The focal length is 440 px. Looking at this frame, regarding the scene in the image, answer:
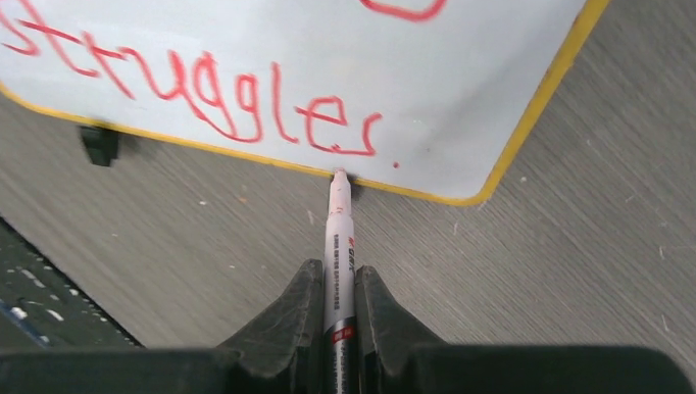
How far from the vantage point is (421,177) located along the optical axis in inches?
9.32

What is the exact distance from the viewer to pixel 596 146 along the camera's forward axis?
0.259 m

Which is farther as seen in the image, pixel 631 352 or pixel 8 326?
pixel 8 326

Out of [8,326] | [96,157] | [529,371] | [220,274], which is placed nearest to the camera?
[529,371]

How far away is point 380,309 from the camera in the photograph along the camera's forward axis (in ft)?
0.322

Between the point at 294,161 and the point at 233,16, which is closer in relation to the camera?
the point at 233,16

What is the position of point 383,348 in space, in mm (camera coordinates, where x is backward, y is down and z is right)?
(-75, 26, 6)

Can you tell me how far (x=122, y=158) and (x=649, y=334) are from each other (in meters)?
0.371

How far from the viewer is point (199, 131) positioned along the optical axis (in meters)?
0.253

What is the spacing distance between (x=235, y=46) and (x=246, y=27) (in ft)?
0.046

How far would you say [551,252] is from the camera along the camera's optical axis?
0.276 meters

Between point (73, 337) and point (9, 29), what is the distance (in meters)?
0.245

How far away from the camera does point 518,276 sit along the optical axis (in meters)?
0.283

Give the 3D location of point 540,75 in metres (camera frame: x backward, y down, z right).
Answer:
(-0.161, -0.044, 0.070)

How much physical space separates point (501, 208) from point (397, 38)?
151mm

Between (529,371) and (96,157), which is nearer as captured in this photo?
(529,371)

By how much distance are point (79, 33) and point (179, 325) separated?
216 millimetres

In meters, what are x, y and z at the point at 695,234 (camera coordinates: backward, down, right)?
(-0.259, 0.022, 0.208)

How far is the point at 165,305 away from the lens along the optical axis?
1.089 feet

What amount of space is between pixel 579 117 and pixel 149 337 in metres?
0.341

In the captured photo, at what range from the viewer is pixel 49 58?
0.229m

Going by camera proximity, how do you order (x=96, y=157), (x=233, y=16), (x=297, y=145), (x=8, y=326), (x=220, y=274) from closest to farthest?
(x=233, y=16) < (x=297, y=145) < (x=96, y=157) < (x=220, y=274) < (x=8, y=326)

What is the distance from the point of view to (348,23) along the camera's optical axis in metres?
0.163
